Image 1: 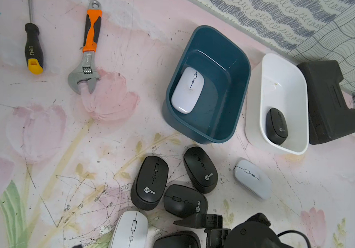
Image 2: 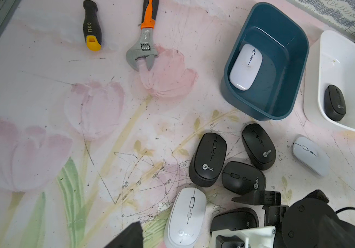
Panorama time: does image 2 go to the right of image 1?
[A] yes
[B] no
[B] no
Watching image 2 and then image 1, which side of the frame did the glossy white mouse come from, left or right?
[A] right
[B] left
[A] right
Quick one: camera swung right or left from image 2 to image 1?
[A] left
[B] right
[B] right
